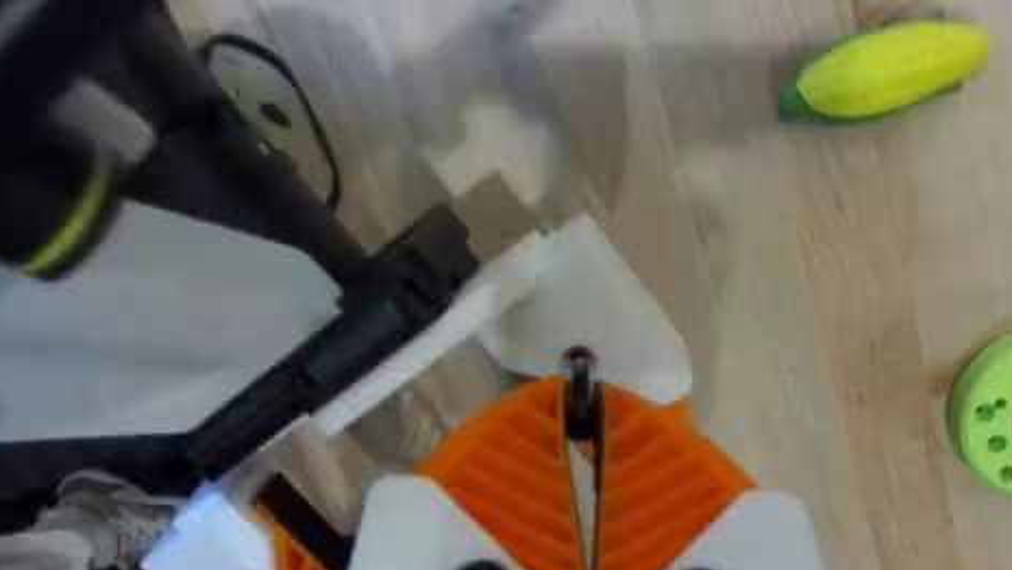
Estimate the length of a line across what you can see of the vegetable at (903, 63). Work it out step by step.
Physical size: about 9.0 cm
Opposite edges: (778, 106), (987, 36)
Size in the image = sqrt((987 - 778)^2 + (106 - 36)^2) = 220 px
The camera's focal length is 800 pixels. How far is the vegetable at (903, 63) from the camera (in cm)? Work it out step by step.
Distance from the camera = focal length * physical size / size in the image = 800 * 9.0 / 220 = 32.7 cm
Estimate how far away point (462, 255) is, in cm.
22.3
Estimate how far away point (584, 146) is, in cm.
37.1
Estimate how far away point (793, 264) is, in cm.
39.0
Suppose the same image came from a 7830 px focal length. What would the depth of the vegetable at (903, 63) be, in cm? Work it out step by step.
Distance from the camera = focal length * physical size / size in the image = 7830 * 9.0 / 220 = 320.3 cm
